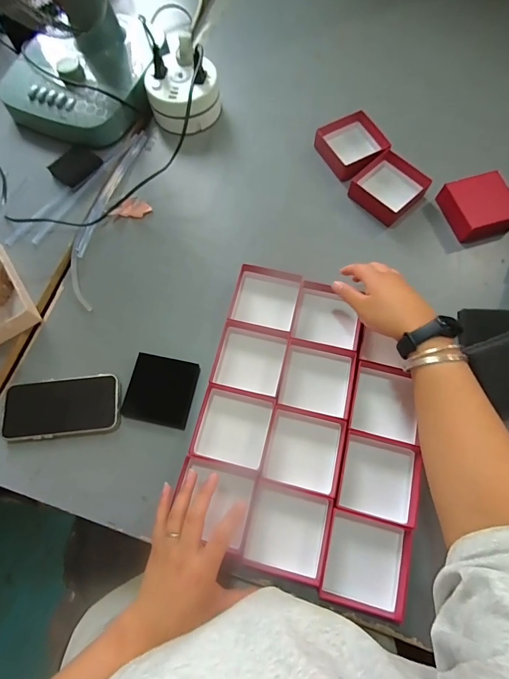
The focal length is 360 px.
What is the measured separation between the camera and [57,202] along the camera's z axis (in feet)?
1.914

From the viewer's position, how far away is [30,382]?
18.85 inches

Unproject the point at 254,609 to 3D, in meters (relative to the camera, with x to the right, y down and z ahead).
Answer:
(0.000, 0.228, 0.301)

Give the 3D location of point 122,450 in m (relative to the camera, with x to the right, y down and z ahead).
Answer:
(-0.169, 0.143, 0.458)

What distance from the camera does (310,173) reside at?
600 mm

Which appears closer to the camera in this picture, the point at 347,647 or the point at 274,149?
the point at 347,647

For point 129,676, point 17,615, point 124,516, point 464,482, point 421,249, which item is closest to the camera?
point 129,676

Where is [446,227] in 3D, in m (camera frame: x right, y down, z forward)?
(0.294, -0.171, 0.545)

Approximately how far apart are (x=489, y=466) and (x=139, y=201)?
57.2 cm

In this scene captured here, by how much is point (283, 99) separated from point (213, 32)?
9.65 inches

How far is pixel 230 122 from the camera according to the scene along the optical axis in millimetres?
635

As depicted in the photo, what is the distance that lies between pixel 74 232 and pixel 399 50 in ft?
2.269

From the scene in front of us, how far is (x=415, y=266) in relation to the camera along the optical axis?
1.749 feet

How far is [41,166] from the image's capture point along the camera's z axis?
612 mm

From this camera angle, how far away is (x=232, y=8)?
0.740 metres

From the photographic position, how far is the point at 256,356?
49.5 centimetres

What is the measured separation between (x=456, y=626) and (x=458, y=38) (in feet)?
3.054

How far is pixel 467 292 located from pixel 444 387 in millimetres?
237

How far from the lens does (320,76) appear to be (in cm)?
65.1

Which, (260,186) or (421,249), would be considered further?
(260,186)

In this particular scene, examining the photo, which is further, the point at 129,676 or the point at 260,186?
the point at 260,186

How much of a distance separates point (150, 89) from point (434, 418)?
64.7cm

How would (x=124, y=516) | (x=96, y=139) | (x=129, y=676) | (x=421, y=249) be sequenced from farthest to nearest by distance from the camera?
1. (x=96, y=139)
2. (x=421, y=249)
3. (x=124, y=516)
4. (x=129, y=676)
